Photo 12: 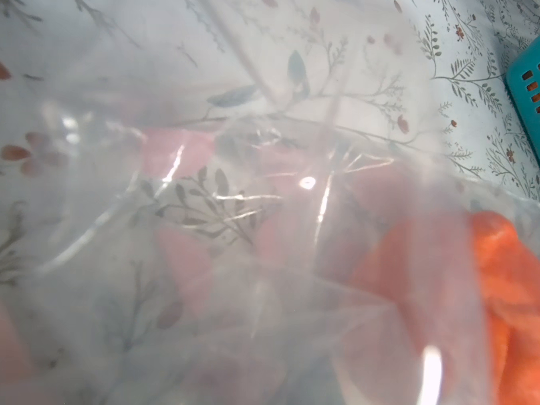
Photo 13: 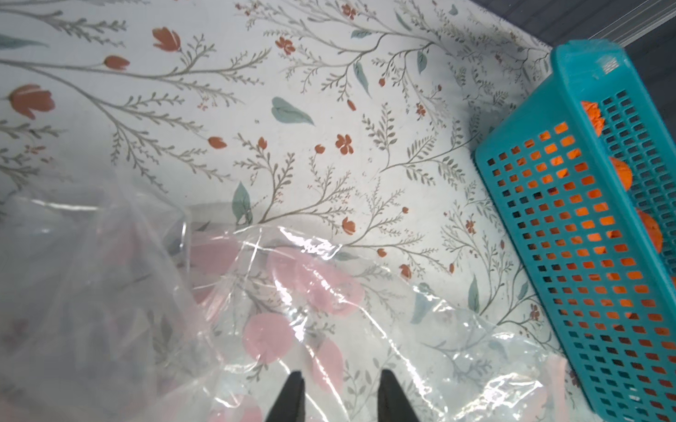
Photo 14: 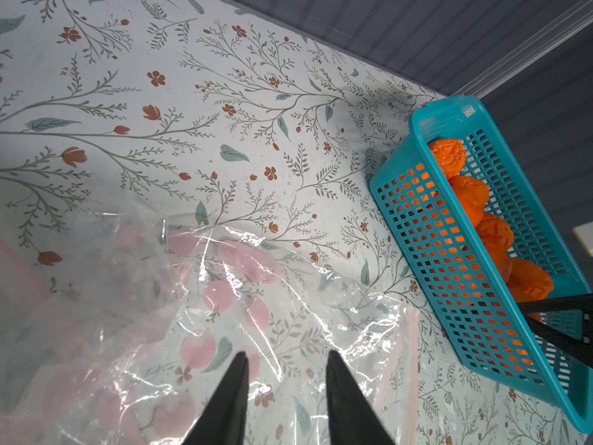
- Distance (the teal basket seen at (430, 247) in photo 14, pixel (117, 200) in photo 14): 33cm
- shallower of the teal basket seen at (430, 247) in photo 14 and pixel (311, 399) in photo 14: pixel (311, 399) in photo 14
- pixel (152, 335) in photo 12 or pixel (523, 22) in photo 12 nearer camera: pixel (152, 335) in photo 12
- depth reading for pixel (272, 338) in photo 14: 22cm
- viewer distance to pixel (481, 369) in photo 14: 32cm
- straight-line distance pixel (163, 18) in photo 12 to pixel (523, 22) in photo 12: 45cm
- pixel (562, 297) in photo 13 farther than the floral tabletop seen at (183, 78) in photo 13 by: 10cm
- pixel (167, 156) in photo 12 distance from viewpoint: 10cm
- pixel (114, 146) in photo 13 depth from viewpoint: 15cm
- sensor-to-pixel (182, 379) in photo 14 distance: 18cm
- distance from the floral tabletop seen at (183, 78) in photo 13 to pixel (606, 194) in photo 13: 29cm
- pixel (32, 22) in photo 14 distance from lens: 20cm
